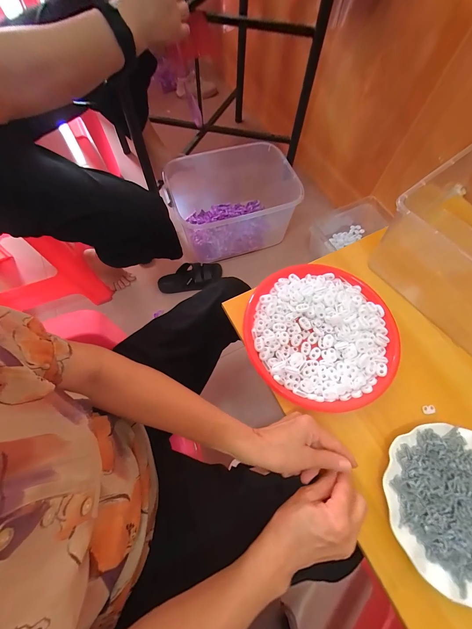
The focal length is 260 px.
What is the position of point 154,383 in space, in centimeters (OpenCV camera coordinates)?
(-10.3, 8.8, 32.9)

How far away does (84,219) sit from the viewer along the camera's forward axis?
56.6 centimetres

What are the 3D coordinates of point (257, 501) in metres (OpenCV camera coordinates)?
(0.033, 0.294, 0.406)

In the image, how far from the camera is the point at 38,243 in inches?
28.29

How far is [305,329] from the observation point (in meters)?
0.42

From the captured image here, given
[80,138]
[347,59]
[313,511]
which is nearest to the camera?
[313,511]

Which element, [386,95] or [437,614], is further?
[386,95]

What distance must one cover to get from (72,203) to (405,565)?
80.5 cm

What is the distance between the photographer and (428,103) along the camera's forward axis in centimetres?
70.3

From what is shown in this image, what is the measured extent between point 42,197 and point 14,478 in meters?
0.53

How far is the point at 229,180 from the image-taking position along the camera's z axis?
1.13 m

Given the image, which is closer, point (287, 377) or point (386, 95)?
point (287, 377)

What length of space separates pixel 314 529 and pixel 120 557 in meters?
0.20

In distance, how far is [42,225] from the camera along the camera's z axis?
1.850 feet

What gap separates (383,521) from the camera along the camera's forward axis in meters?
0.35

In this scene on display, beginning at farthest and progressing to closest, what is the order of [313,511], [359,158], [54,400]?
[359,158], [313,511], [54,400]

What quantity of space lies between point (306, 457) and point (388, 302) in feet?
1.12

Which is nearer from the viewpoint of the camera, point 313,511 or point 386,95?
point 313,511

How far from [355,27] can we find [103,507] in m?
1.29

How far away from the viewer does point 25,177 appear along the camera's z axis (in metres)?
0.48

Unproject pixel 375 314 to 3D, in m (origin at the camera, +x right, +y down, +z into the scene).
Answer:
(0.227, 0.000, 0.419)

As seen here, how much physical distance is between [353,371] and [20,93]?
1.930 ft

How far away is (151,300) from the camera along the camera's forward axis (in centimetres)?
108.6
